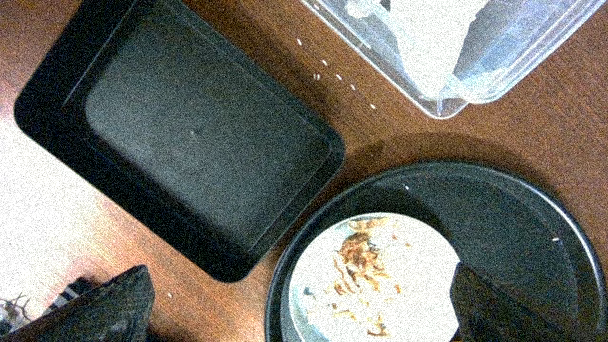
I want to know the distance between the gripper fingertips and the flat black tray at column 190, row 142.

Roughly 26.9 cm

